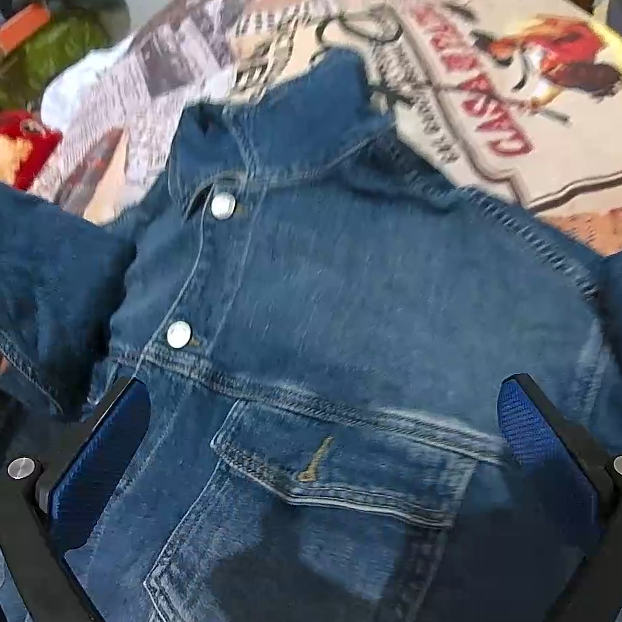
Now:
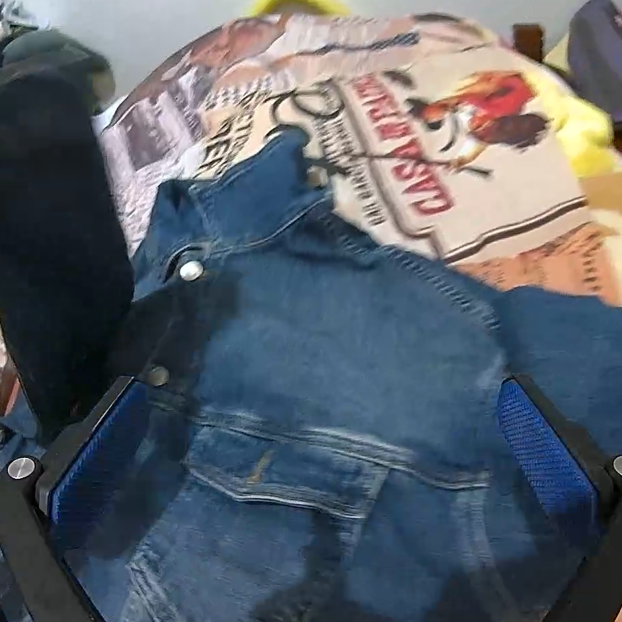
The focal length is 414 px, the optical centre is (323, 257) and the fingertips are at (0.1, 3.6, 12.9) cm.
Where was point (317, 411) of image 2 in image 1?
[385, 387]
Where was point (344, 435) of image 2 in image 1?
[424, 419]
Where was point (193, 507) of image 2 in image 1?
[227, 506]
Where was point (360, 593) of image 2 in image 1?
[448, 620]
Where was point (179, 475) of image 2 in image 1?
[206, 462]
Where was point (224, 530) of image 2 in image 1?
[269, 540]
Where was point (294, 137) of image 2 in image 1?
[352, 56]
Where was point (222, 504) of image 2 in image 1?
[265, 503]
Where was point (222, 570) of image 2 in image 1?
[270, 594]
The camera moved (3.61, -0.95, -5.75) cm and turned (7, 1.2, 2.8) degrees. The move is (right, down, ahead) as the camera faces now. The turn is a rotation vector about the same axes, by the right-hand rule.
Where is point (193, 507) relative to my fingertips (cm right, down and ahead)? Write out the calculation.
In image 1: (227, 506)
Lens distortion: too large to triangulate
Depth by eye ≈ 21.2 cm
Right of the camera ≈ -8.0 cm
Down from the camera ≈ 15.4 cm
Offset = (right, down, depth) − fingertips = (-8.0, 15.4, 21.2) − (0.1, 3.6, 12.9) = (-8.1, 11.8, 8.3) cm
Would the fingertips close on that exact spot? no
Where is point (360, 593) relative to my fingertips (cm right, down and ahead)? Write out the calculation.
In image 1: (448, 620)
Lens distortion: too large to triangulate
Depth by eye ≈ 15.0 cm
Right of the camera ≈ 1.8 cm
Down from the camera ≈ 16.2 cm
Offset = (right, down, depth) − fingertips = (1.8, 16.2, 15.0) − (0.1, 3.6, 12.9) = (1.7, 12.6, 2.1) cm
Would the fingertips close on that exact spot? no
